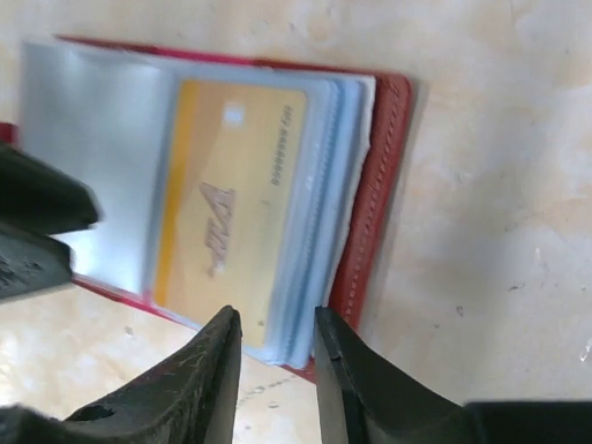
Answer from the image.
Prompt: How much farther away does the surface at (259, 167) sit than the surface at (551, 49)? Tell me briefly.
Response: That's about 2.9 centimeters.

Prompt: Estimate the camera's range to the surface at (279, 409). Tell me briefly.
Response: The camera is 18.4 centimeters from the surface at (279, 409).

Prompt: how far apart the surface at (279, 409) and the surface at (551, 49)
Tell me briefly.
Response: Looks like 14.8 centimeters.

Prompt: Tell me how far into the scene the surface at (117, 187) sits, measured from the camera. Tell me briefly.
Response: 20.1 centimeters.

Prompt: What's the depth of the surface at (390, 159) in this frame? Tell me briefly.
Response: The depth is 15.8 centimeters.

Prompt: Tell me the distance from the viewpoint to the surface at (484, 307). Tell me briefly.
Response: I'd say 15.0 centimeters.

Prompt: In three-dimensional space, how far apart are the surface at (271, 87) and the surface at (117, 187)? Tell me briefly.
Response: They're about 7.9 centimeters apart.

